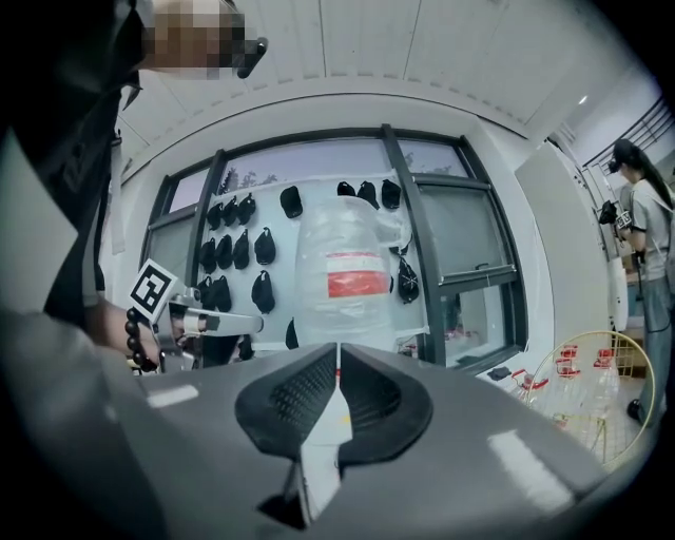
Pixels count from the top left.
depth of point column 316, row 122	119.9cm.
real distance point column 316, row 122 to point column 465, row 252	170.4cm.
depth to point column 381, row 187	116.3cm.
spatial distance point column 229, row 264 to point column 269, row 171	88.2cm.
sensor-to-point column 465, row 226 distance	107.1cm.
point column 431, row 168 depth value	126.9cm.
